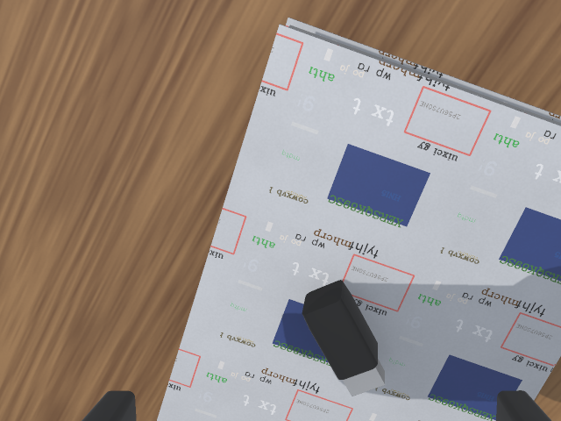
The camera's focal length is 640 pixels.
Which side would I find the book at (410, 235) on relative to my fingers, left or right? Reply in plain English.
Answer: With the gripper as reference, the book at (410, 235) sits to the right.
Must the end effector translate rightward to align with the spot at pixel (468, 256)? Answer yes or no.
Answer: Yes
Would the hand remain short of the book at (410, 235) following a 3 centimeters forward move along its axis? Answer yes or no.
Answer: Yes
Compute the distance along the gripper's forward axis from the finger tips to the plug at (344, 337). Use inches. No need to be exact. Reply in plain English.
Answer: The gripper's remaining advance to be level with the plug at (344, 337) is 2 inches.
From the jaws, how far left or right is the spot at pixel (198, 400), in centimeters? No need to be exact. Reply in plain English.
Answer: To be in line with the spot at pixel (198, 400), the fingertips should slide 4 centimeters left.
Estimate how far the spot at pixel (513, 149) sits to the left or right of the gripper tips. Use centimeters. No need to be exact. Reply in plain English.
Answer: Measured left/right from the fingertips, the spot at pixel (513, 149) sits 6 centimeters right.
